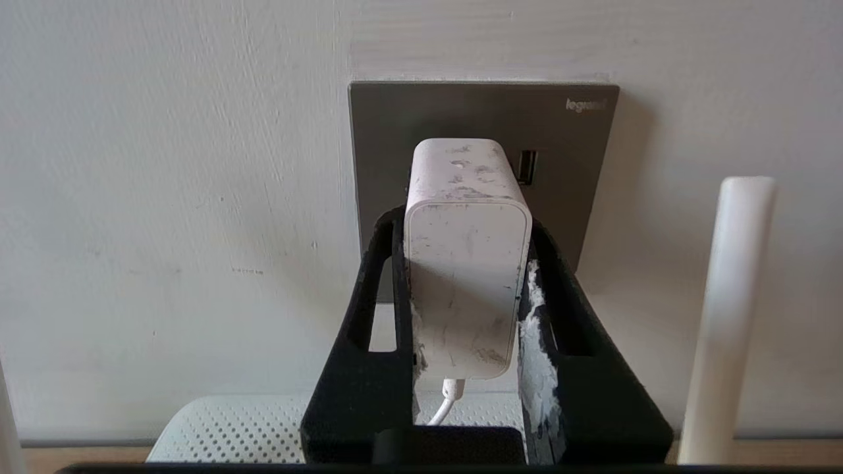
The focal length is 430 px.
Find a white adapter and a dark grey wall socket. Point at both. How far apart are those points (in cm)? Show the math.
White adapter: at (467, 263), depth ≈ 9.7 cm
Dark grey wall socket: at (484, 118), depth ≈ 13.8 cm
Offset across the image ≈ 4.6 cm
Depth offset = 13.8 − 9.7 = 4.1 cm
Total distance = √(offset across the image² + depth offset²) = √(4.6² + 4.1²) = 6.2 cm
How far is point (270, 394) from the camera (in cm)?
21.5
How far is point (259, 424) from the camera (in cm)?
20.4
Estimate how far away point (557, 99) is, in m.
0.136
